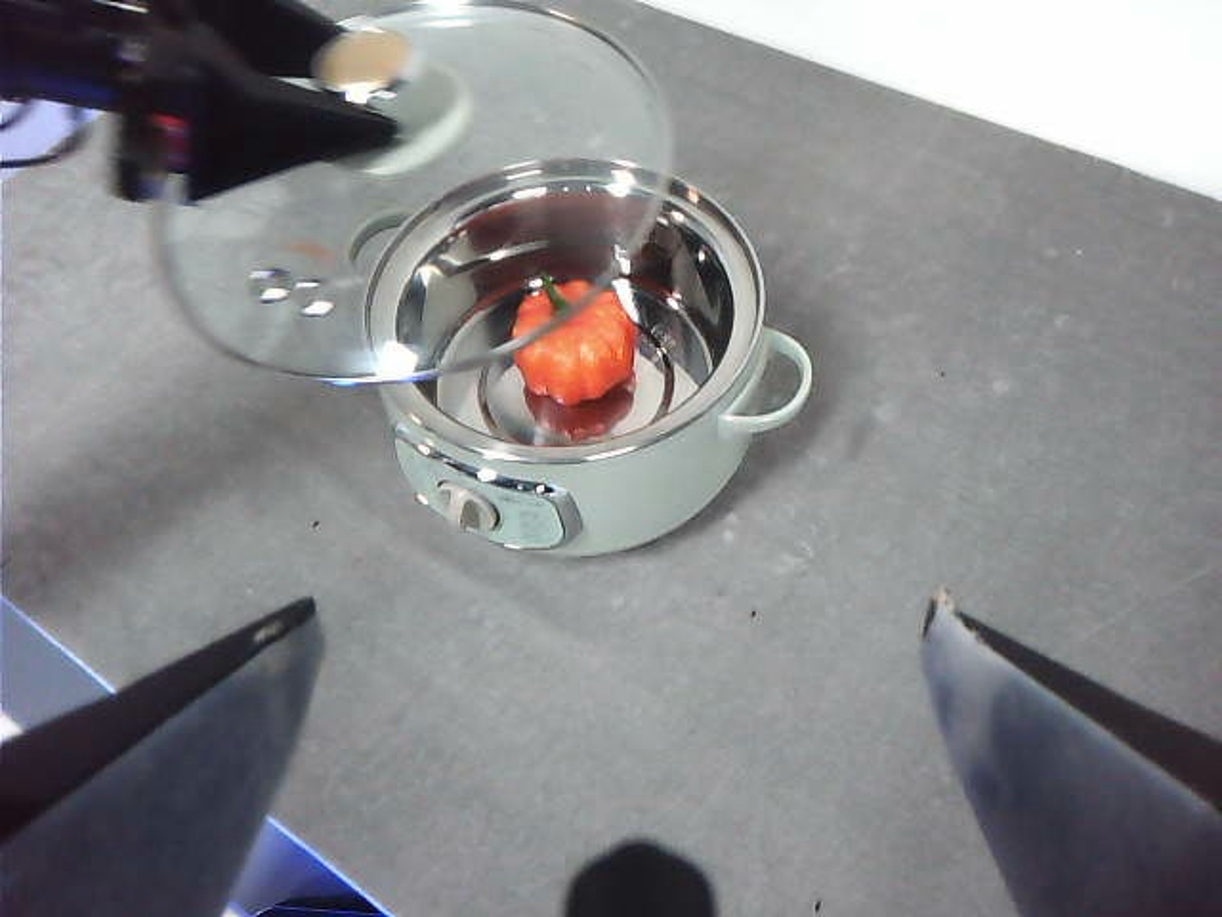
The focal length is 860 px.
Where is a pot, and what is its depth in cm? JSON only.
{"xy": [527, 472], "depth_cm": 45.6}
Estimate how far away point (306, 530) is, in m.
0.58
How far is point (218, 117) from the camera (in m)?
0.36
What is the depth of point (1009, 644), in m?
0.12
